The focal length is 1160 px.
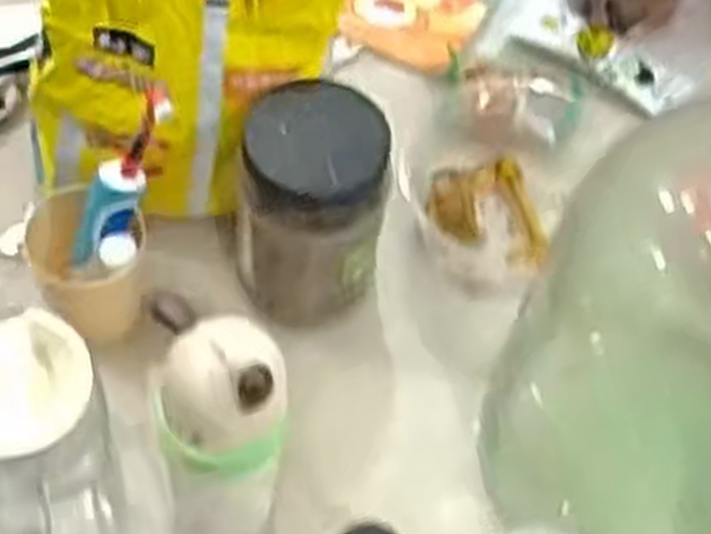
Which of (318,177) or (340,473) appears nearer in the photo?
(318,177)

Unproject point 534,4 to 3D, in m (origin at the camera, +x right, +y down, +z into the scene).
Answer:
(0.151, -0.222, 0.999)

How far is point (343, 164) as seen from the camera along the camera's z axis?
0.704m

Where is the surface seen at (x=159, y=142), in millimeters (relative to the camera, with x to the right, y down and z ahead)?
(-129, -82, 760)

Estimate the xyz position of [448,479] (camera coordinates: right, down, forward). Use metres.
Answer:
(0.062, 0.141, 0.768)

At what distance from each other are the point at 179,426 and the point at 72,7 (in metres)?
0.287

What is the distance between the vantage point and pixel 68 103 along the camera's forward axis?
0.754m

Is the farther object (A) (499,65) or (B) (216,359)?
(A) (499,65)

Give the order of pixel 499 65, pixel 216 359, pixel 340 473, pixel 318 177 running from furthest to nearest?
pixel 499 65
pixel 340 473
pixel 318 177
pixel 216 359

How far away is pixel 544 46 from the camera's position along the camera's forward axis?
959 millimetres

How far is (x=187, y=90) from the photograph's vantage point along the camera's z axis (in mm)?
731

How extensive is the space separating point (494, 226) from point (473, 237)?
0.062 ft

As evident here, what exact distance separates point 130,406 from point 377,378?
17.1 cm

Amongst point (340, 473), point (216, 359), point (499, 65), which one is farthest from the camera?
point (499, 65)

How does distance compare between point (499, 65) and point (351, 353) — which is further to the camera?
point (499, 65)

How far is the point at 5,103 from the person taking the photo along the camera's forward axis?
34.22 inches

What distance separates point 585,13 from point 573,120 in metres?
0.143

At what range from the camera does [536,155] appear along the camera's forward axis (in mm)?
902

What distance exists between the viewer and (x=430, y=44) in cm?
96.4

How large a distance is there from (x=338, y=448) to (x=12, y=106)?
1.178ft

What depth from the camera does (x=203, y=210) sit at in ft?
2.675

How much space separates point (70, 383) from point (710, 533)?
16.49 inches

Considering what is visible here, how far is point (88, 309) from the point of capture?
750 mm
